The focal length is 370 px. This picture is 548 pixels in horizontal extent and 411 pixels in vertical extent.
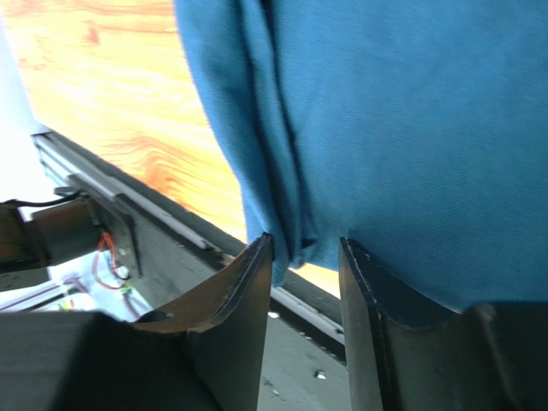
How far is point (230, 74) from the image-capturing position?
151 millimetres

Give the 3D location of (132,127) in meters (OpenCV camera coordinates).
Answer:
(-0.112, -0.063, 0.303)

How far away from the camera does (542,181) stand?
9.1 centimetres

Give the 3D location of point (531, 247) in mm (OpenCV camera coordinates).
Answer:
(73, 12, 98)

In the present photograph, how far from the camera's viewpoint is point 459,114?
4.01 inches

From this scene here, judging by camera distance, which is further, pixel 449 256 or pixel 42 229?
pixel 42 229

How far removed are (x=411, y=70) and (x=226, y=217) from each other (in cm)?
15.1

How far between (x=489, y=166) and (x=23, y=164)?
0.768 m

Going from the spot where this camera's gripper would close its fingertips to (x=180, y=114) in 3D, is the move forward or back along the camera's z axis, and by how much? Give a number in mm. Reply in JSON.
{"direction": "forward", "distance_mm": 85}

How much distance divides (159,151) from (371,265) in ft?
0.693

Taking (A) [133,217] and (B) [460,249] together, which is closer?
(B) [460,249]

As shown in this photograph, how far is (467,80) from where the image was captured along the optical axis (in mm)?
97

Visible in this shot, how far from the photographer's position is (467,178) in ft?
0.347

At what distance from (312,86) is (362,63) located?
23 mm

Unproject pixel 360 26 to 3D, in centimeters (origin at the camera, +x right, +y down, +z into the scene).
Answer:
(2.8, -5.7, 11.5)

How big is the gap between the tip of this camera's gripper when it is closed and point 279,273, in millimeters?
27

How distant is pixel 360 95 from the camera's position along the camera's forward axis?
124mm

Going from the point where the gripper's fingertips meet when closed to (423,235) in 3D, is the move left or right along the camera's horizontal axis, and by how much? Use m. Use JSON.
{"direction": "right", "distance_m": 0.039}

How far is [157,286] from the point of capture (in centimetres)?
37.4

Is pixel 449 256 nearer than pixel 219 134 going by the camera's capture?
Yes

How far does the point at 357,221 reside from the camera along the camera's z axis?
0.467ft

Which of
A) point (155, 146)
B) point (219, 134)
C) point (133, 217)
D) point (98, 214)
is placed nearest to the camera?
point (219, 134)

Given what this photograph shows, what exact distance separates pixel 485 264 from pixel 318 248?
7.1 cm

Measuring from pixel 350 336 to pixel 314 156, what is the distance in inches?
2.84

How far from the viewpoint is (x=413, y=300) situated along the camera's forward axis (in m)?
0.080

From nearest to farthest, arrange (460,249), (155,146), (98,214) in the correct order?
(460,249) < (155,146) < (98,214)

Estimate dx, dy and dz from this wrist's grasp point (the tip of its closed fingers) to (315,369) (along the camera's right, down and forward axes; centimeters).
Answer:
(1.2, 7.6, 5.8)
